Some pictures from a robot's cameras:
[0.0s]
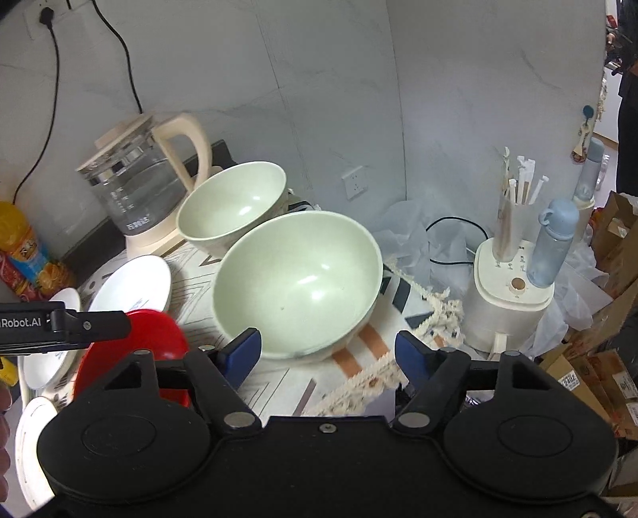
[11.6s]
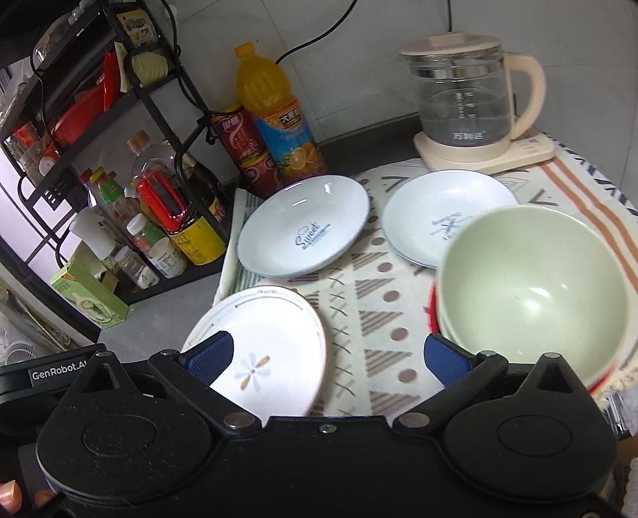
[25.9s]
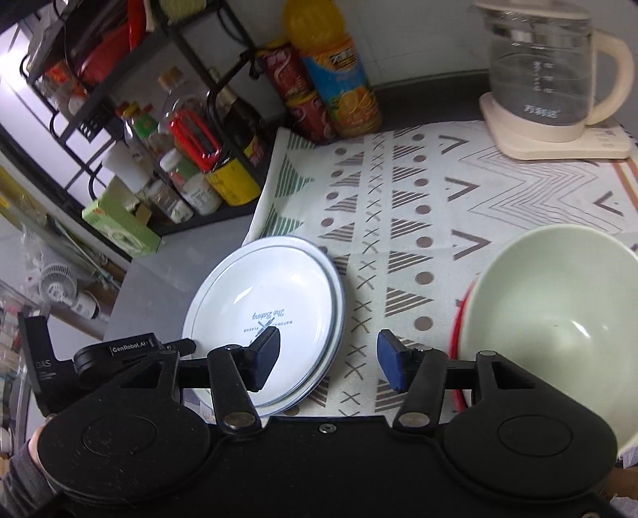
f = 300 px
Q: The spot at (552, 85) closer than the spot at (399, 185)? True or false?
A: True
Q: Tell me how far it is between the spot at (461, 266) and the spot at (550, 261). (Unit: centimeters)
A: 10.9 centimeters
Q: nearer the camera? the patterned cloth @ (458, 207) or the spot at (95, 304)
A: The patterned cloth @ (458, 207)
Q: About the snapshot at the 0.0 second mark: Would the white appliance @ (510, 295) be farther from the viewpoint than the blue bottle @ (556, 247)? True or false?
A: True
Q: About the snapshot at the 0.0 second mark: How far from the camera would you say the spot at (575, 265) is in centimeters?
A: 60.3 centimeters
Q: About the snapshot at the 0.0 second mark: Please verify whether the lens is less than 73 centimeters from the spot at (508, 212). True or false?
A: True
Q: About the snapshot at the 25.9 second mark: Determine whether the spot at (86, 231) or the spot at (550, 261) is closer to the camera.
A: The spot at (550, 261)
